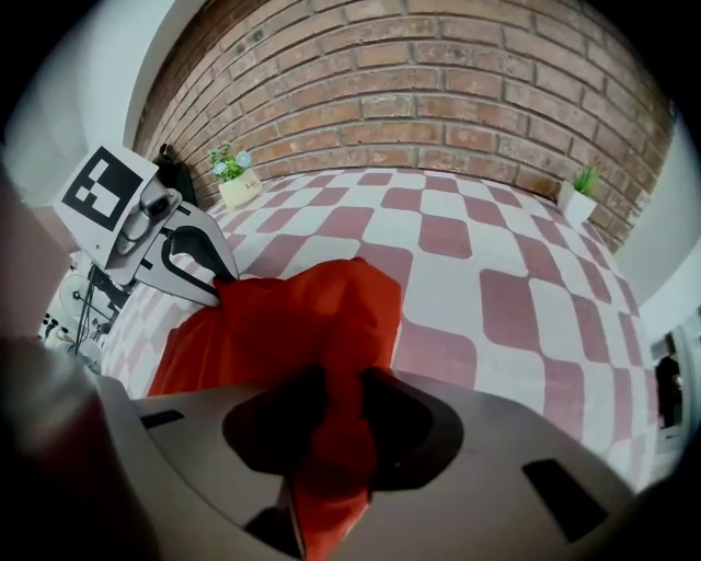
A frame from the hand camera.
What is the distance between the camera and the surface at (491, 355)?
Around 10.2 cm
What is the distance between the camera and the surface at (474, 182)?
Around 22.6 cm
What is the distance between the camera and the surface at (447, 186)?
Around 23.4 cm
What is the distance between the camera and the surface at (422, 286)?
Around 15.3 cm
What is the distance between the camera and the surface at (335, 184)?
Around 34.1 cm
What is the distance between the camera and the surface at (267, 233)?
Around 29.7 cm
